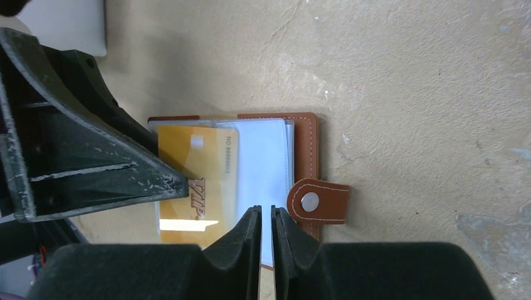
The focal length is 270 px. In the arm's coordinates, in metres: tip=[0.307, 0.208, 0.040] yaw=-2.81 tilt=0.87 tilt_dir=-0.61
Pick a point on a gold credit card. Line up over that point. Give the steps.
Gold credit card: pixel (198, 149)
Spot straight below the gripper: (286, 193)
Offset right in the image ≈ -0.063 m
Offset up in the image ≈ 0.023 m
Image right, in the arm's axes = (cos(yaw), sin(yaw)) = (cos(-2.81), sin(-2.81)) = (-0.946, -0.326)
Image up, in the arm's axes = (-sin(yaw), cos(yaw)) = (0.326, -0.946)
Move = offset right × image right + offset up × image up = -0.063 × (-0.946, -0.326) + 0.023 × (0.326, -0.946) = (0.067, -0.001) m
New position = tip + move = (0.307, 0.208) + (0.067, -0.001) = (0.374, 0.207) m
Distance to move = √(0.067² + (-0.001)²) = 0.067 m
Lined up to begin with (within 0.02 m)? 0.067 ≥ 0.02, so no
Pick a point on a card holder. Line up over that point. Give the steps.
Card holder: pixel (317, 197)
Spot straight below the gripper: (286, 193)
Offset right in the image ≈ 0.025 m
Offset up in the image ≈ 0.004 m
Image right, in the arm's axes = (cos(yaw), sin(yaw)) = (cos(-2.81), sin(-2.81)) = (-0.946, -0.326)
Image up, in the arm's axes = (-sin(yaw), cos(yaw)) = (0.326, -0.946)
Move = offset right × image right + offset up × image up = 0.025 × (-0.946, -0.326) + 0.004 × (0.326, -0.946) = (-0.022, -0.012) m
New position = tip + move = (0.307, 0.208) + (-0.022, -0.012) = (0.285, 0.196) m
Distance to move = √((-0.022)² + (-0.012)²) = 0.025 m
Lined up to begin with (within 0.02 m)? 0.025 ≥ 0.02, so no
